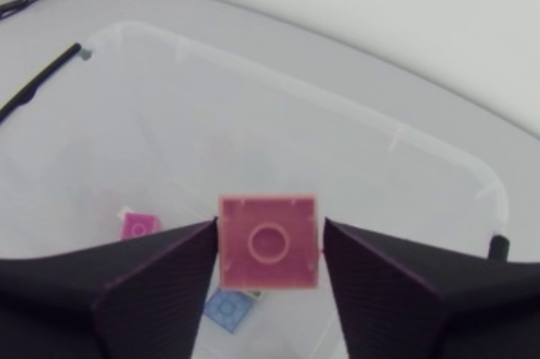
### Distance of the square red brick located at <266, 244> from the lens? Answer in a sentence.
The range from the camera to the square red brick located at <266, 244> is 0.12 metres.

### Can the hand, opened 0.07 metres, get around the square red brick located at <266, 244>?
Yes

